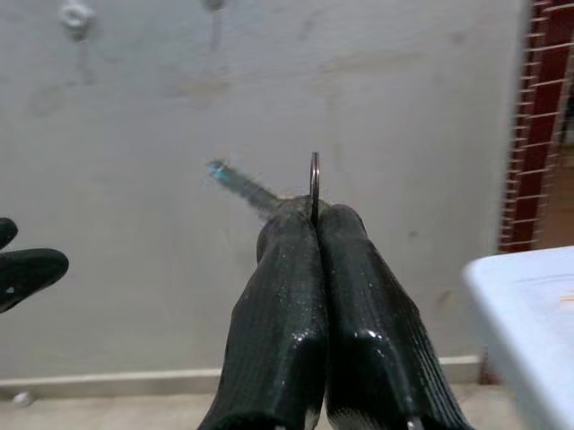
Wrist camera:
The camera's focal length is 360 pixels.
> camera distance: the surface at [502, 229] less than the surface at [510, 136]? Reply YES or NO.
NO.
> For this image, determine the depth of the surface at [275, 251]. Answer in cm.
7.1 centimetres.
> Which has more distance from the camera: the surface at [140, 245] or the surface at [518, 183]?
The surface at [140, 245].
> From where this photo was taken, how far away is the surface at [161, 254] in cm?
78.4 centimetres.
